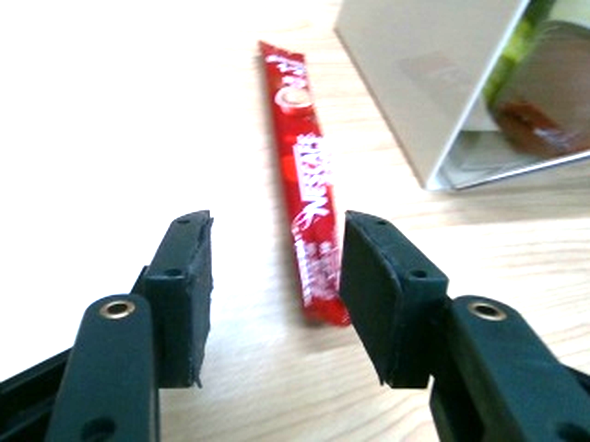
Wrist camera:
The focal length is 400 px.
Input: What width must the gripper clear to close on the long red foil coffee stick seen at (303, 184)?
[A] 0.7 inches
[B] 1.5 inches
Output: A
